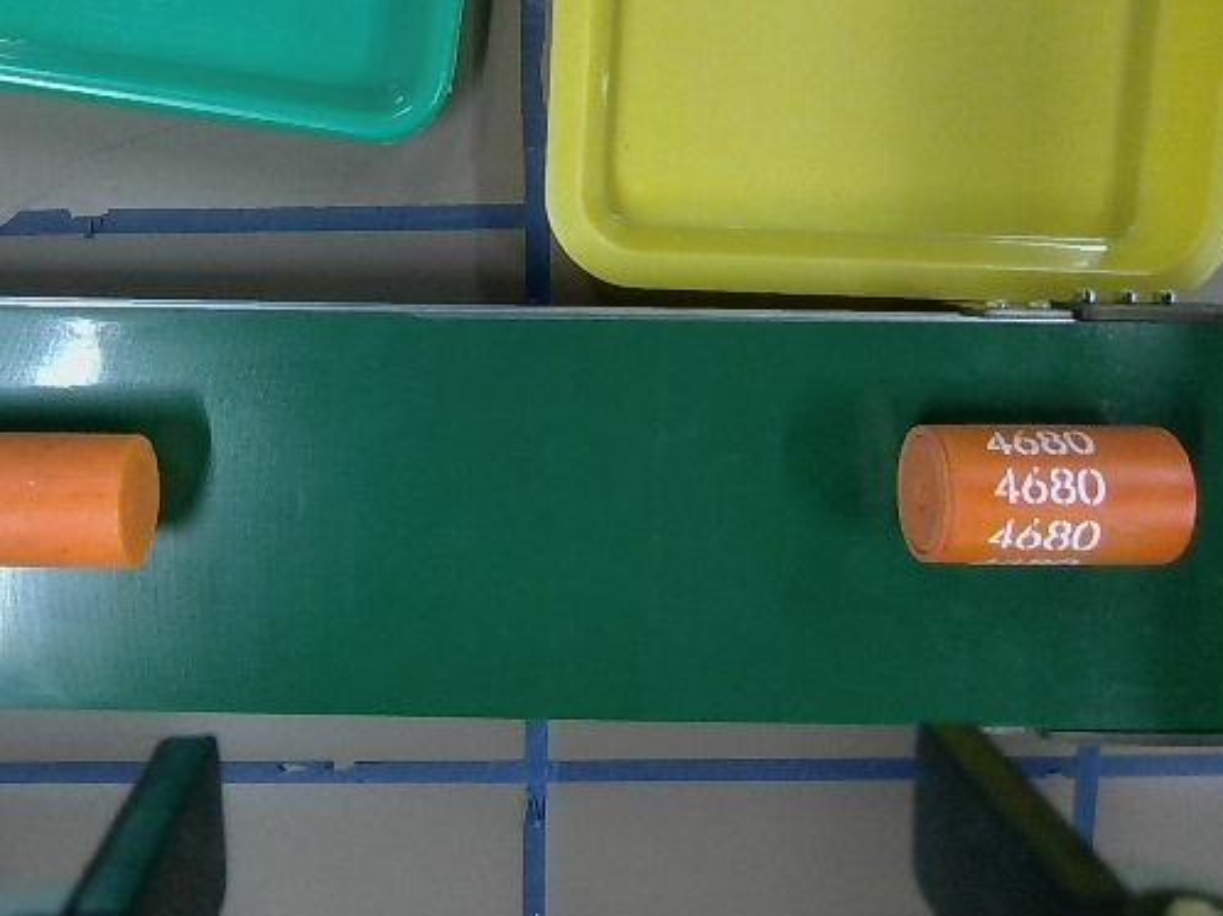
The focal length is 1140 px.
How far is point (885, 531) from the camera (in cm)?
40.5
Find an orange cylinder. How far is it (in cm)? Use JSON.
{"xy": [988, 492], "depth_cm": 37.1}
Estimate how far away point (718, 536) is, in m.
0.405
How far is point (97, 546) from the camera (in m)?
0.378
